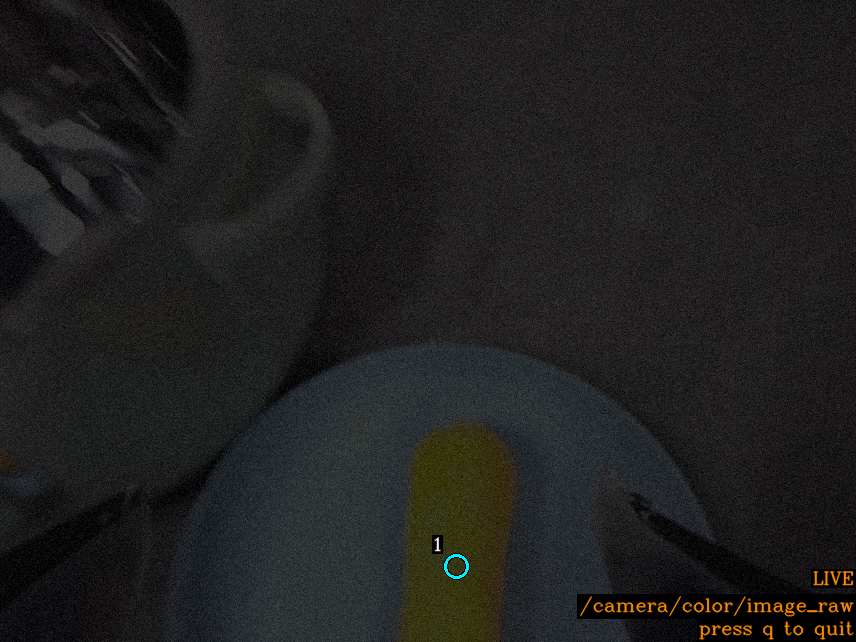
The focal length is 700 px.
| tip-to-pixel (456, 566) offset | right by 3 cm, down by 8 cm and forward by 8 cm |
